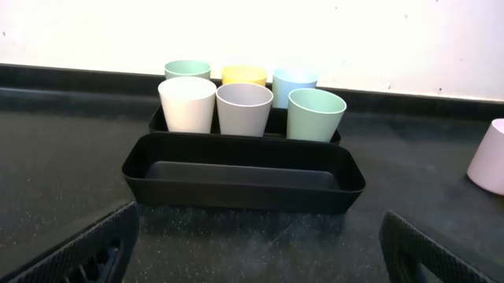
Relative to the pink cup near (485,171), the yellow cup near (237,73) is on the left in the image.
The way the black tray near (200,170) must go, vertically in the frame, to land at the yellow cup near (237,73) is up.
the on-screen vertical direction for getting the yellow cup near (237,73) to the pink cup near (485,171) is down
The pink cup near (485,171), when compared with the black tray near (200,170) in the photo, sits on the right.
